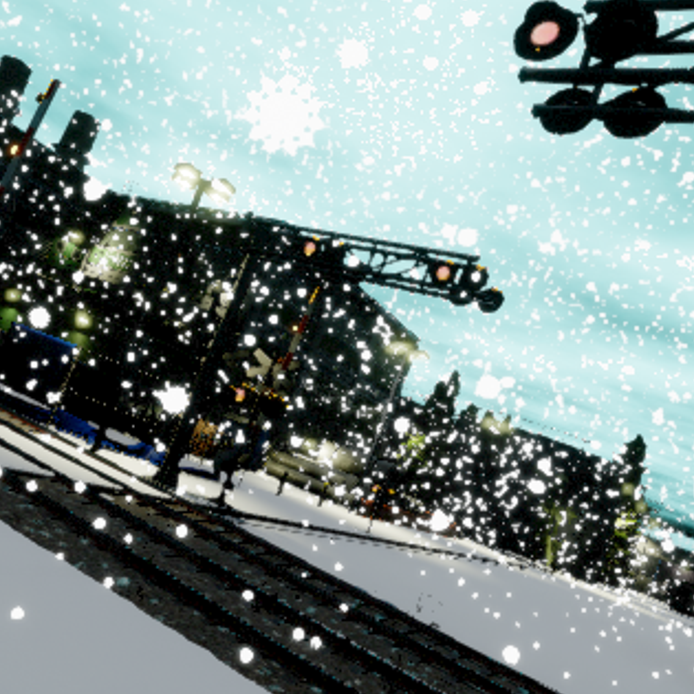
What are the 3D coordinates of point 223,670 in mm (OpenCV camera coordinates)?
(-1611, 4078, 8869)

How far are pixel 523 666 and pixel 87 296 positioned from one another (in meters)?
36.7

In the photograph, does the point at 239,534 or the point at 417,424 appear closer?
the point at 239,534

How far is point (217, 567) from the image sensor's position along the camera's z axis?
1298 centimetres

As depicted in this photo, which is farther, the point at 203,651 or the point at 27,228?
the point at 27,228

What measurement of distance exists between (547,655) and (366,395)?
3874 cm

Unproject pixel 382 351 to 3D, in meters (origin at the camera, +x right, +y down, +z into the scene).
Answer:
(2.48, 0.33, 59.68)

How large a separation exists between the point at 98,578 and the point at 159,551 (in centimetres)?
288

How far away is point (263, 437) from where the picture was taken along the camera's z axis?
4348 centimetres

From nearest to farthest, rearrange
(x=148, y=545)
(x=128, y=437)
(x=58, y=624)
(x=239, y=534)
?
(x=58, y=624), (x=148, y=545), (x=239, y=534), (x=128, y=437)

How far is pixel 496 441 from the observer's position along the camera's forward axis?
77838 mm

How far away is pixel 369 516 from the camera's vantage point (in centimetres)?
4189

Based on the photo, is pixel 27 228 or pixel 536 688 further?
pixel 27 228

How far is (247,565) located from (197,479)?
11.6 metres

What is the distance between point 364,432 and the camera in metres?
60.2

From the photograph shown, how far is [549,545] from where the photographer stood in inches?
2898

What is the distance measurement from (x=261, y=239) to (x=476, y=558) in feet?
103

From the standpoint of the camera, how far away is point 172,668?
8.21m

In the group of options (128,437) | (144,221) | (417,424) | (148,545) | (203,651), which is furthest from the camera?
(417,424)

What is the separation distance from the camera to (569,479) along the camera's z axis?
247 feet

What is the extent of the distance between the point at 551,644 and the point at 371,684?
14313mm

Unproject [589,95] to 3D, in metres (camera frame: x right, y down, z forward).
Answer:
(3.09, -3.30, 9.70)

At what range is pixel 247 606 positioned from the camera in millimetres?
11985
